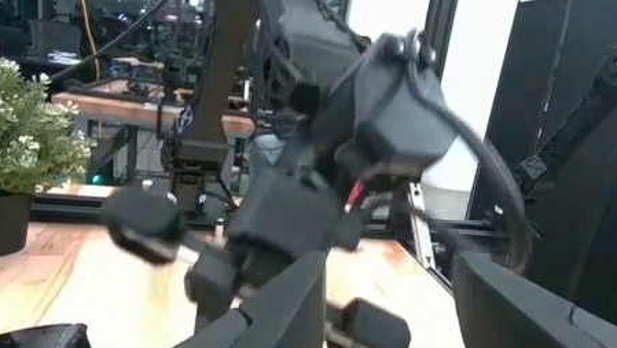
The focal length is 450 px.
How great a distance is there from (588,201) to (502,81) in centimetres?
97.7

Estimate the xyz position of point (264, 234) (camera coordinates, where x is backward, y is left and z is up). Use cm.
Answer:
(-22.1, 2.1, -3.0)

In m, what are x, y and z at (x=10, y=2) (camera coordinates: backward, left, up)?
(-3.657, 2.248, 1.298)

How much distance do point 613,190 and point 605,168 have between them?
0.385ft

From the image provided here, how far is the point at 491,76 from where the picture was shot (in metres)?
3.38

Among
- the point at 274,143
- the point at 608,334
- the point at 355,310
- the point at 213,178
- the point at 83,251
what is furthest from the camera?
the point at 213,178

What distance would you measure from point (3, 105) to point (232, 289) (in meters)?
0.39

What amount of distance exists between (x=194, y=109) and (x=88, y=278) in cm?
23.8

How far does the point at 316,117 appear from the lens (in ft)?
0.85

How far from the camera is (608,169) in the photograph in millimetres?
2020

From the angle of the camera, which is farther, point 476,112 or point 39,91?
point 476,112

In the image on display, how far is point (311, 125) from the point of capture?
10.30 inches

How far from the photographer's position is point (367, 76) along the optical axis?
0.24m

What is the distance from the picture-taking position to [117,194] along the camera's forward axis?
0.25 meters

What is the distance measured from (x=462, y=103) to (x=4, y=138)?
338.9 centimetres

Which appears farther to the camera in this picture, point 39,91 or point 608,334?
point 39,91

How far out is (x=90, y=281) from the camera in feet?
1.67

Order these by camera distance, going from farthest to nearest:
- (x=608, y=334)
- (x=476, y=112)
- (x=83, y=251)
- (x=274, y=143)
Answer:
1. (x=476, y=112)
2. (x=83, y=251)
3. (x=274, y=143)
4. (x=608, y=334)

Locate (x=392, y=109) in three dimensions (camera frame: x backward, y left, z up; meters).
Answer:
(-0.231, -0.044, 0.034)

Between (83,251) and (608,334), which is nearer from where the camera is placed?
(608,334)

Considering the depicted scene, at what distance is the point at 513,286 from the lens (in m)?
0.08

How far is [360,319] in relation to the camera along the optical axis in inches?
9.63

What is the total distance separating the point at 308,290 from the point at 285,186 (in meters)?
0.15
